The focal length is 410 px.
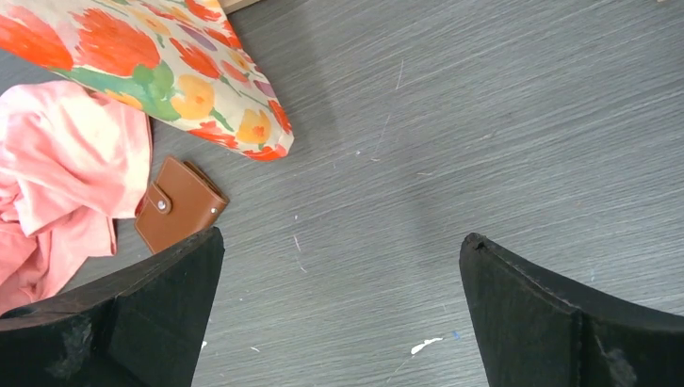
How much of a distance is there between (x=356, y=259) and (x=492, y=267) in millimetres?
259

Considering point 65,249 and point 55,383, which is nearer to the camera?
point 55,383

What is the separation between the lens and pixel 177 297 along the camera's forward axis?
0.113 meters

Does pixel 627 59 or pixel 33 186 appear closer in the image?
pixel 627 59

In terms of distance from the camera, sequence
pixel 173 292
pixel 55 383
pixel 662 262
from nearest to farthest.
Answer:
pixel 55 383 → pixel 173 292 → pixel 662 262

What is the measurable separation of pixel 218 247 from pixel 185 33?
0.620 feet

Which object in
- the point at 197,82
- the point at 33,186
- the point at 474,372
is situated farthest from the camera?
the point at 33,186

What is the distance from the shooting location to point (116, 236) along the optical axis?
487mm

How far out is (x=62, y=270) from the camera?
0.508 metres

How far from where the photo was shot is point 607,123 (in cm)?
30.5

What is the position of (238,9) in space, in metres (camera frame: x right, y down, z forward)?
(-0.114, -0.203, 0.448)

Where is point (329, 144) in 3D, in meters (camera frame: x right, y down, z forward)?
(-0.012, -0.047, 0.393)

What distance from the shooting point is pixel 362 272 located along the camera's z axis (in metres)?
0.368

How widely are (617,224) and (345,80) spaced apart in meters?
0.259

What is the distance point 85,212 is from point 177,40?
33.0cm

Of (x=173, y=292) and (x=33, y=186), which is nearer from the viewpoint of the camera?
(x=173, y=292)

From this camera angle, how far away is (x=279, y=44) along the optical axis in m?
0.426

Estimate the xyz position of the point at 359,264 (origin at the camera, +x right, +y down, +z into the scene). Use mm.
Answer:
(16, 64, 370)

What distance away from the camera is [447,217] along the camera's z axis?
34.4cm

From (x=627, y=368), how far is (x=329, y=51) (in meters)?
0.384

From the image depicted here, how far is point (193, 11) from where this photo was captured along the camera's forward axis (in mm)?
327

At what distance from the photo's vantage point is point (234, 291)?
41.8cm

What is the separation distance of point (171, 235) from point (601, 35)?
1.450ft
